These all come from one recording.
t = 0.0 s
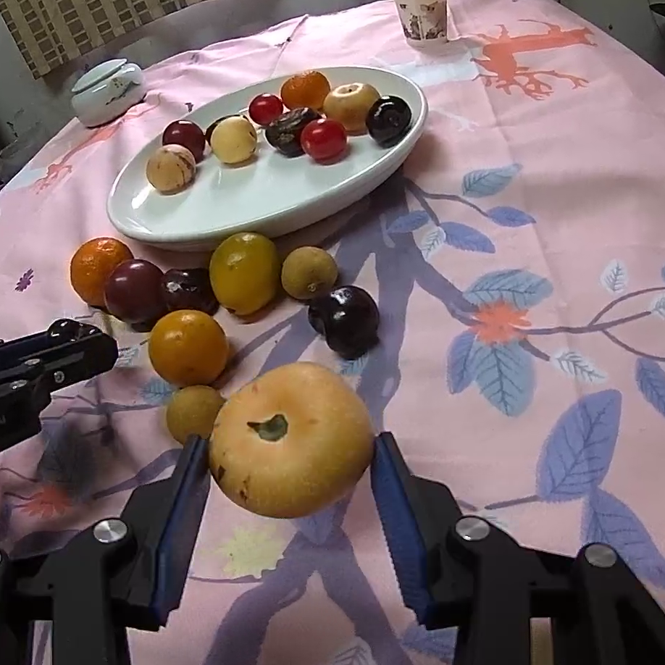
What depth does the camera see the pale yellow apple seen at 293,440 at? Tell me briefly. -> Somewhere near 4.4 in.
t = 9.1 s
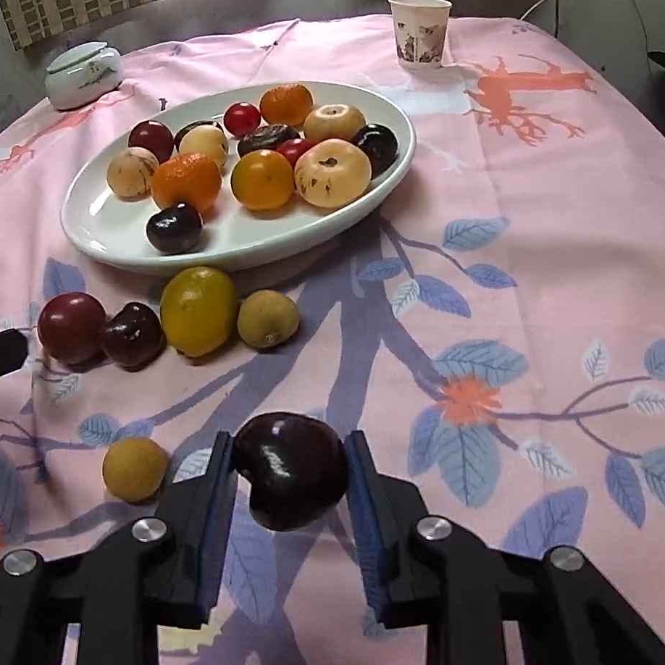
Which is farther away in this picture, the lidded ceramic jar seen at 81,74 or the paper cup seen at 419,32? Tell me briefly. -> the lidded ceramic jar
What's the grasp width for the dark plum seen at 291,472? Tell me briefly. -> Close to 1.0 in.
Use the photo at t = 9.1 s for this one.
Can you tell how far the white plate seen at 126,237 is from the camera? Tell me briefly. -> Close to 11.2 in.
